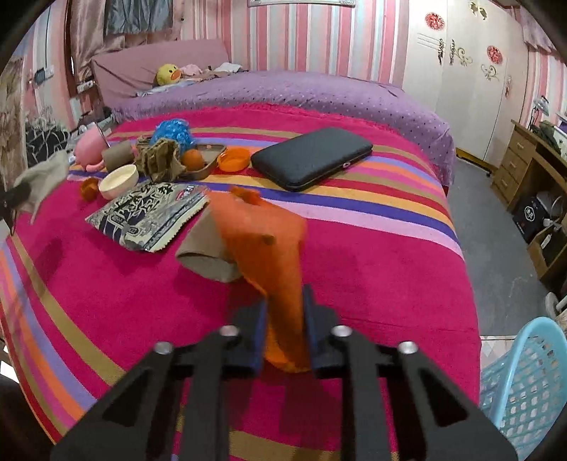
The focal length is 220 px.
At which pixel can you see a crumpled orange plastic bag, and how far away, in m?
(265, 248), 0.105 m

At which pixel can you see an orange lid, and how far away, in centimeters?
[233, 159], 25.1 centimeters

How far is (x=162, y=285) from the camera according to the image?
13.4 cm

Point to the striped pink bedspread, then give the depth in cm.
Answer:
[372,270], 14.5 cm

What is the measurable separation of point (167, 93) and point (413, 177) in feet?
5.072

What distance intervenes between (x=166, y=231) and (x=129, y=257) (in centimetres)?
4.3

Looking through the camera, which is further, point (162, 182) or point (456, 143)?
point (456, 143)

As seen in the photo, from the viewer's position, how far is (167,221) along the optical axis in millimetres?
161

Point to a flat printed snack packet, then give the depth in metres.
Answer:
(149, 216), 0.166 metres

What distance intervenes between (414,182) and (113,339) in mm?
330

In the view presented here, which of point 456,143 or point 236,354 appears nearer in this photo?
point 236,354

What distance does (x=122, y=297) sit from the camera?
0.124 meters

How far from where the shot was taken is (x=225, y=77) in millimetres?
1641

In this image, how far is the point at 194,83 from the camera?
1.425 m

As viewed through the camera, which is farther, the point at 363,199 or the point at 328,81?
the point at 328,81

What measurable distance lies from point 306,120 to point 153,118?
36.8 cm

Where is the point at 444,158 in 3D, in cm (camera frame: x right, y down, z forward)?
(68.7, -31.9, 71.0)

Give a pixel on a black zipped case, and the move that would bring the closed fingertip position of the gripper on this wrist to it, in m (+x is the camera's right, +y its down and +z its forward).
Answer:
(312, 157), offset (0.029, -0.119, 0.101)

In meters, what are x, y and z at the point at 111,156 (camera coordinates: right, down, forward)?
(-0.270, -0.120, 0.247)

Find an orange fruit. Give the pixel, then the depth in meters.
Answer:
(193, 159), 0.229 meters

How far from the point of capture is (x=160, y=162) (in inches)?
7.99

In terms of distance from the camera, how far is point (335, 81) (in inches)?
48.34

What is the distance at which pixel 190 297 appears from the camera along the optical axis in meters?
0.129
